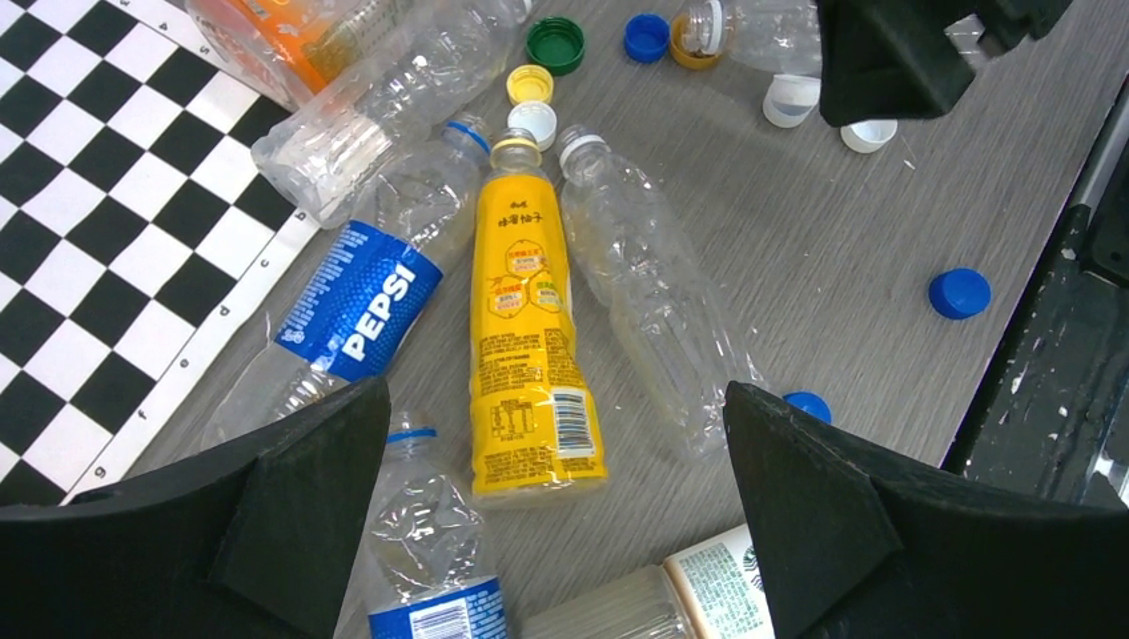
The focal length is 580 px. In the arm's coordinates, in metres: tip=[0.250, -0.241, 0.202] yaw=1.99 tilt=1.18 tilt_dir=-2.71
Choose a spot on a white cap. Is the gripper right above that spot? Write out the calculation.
White cap: pixel (530, 116)
Spot straight below the gripper: (560, 437)
Offset right in the picture: about -0.021 m
Offset up in the picture: about 0.206 m
Picture right, in the arm's axes = (cos(yaw), sin(yaw)) = (cos(1.99), sin(1.99)) = (-0.407, 0.913)
Picture up, in the arm's axes = (-sin(yaw), cos(yaw)) = (-0.913, -0.407)
Move = offset right * picture right + offset up * picture up = -0.021 * (-0.407, 0.913) + 0.206 * (-0.913, -0.407) = (-0.180, -0.103) m
Target = tip + move = (0.250, -0.241) + (-0.180, -0.103) = (0.070, -0.344) m
Distance to move = sqrt((-0.180)^2 + (-0.103)^2) = 0.207 m
Lined up (within 0.02 m)? 0.207 >= 0.02, so no
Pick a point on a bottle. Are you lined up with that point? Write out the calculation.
Bottle: pixel (687, 353)
Spot straight below the gripper: (560, 437)
Offset right in the picture: about 0.062 m
Offset up in the picture: about 0.043 m
Picture right, in the arm's axes = (cos(yaw), sin(yaw)) = (cos(1.99), sin(1.99)) = (-0.407, 0.913)
Picture up, in the arm's axes = (-sin(yaw), cos(yaw)) = (-0.913, -0.407)
Move = offset right * picture right + offset up * picture up = 0.062 * (-0.407, 0.913) + 0.043 * (-0.913, -0.407) = (-0.064, 0.039) m
Target = tip + move = (0.250, -0.241) + (-0.064, 0.039) = (0.186, -0.202) m
Distance to move = sqrt((-0.064)^2 + 0.039^2) = 0.075 m
Lined up (within 0.02 m)? 0.075 >= 0.02, so no
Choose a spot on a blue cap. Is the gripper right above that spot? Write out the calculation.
Blue cap: pixel (957, 289)
Spot straight below the gripper: (560, 437)
Offset right in the picture: about 0.236 m
Offset up in the picture: about 0.092 m
Picture right, in the arm's axes = (cos(yaw), sin(yaw)) = (cos(1.99), sin(1.99)) = (-0.407, 0.913)
Picture up, in the arm's axes = (-sin(yaw), cos(yaw)) = (-0.913, -0.407)
Move = offset right * picture right + offset up * picture up = 0.236 * (-0.407, 0.913) + 0.092 * (-0.913, -0.407) = (-0.180, 0.178) m
Target = tip + move = (0.250, -0.241) + (-0.180, 0.178) = (0.070, -0.063) m
Distance to move = sqrt((-0.180)^2 + 0.178^2) = 0.253 m
Lined up (within 0.02 m)? 0.253 >= 0.02, so no
